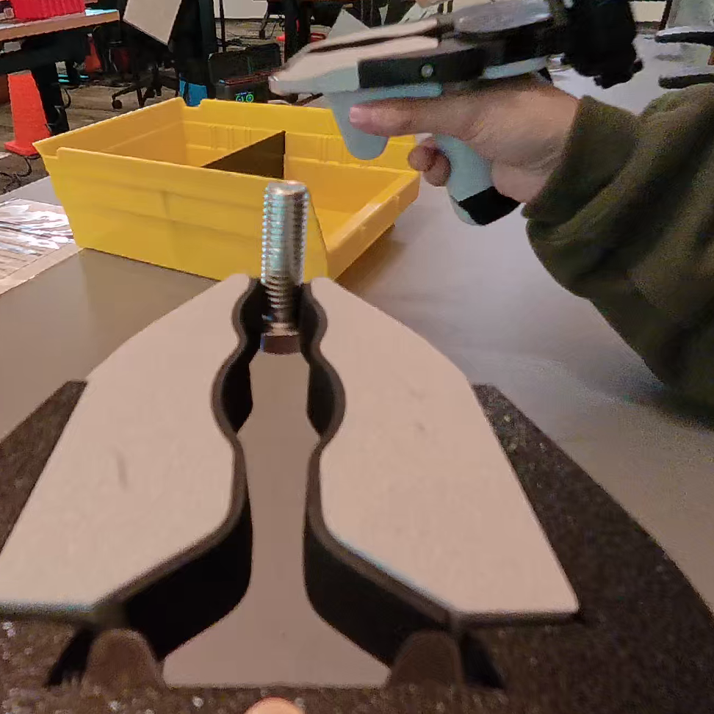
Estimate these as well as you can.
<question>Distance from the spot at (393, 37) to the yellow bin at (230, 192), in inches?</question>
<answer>It's about 6.3 inches.</answer>
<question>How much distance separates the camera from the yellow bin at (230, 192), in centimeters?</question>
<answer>43.0 centimeters from the camera.</answer>
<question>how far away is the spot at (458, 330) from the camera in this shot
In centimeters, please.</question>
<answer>44.7 centimeters, roughly.</answer>
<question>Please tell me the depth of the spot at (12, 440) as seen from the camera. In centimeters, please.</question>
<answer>Somewhere near 7.8 centimeters.</answer>
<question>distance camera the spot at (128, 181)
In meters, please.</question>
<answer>Somewhere near 0.467 meters.</answer>
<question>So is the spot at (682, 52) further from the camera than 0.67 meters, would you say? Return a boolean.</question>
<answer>True</answer>
